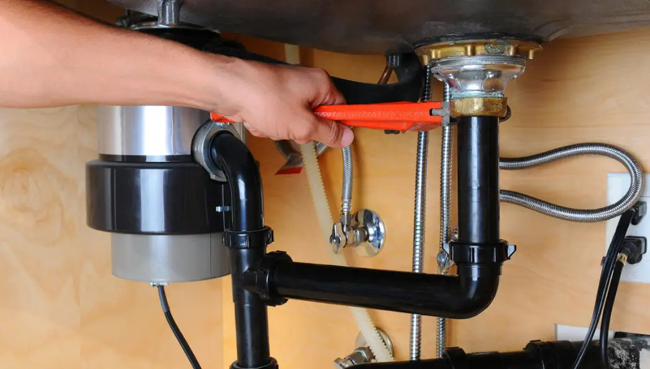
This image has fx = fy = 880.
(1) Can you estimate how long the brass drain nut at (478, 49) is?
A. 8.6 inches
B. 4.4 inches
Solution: B.
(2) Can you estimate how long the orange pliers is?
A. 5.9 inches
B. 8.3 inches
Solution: B.
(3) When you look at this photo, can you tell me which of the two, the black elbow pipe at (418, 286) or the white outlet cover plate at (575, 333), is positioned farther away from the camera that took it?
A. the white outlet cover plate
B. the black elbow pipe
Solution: A.
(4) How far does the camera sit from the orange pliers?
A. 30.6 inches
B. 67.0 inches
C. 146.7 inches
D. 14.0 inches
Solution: A.
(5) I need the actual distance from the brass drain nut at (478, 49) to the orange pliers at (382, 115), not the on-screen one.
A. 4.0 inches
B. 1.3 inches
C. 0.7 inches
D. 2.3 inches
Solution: A.
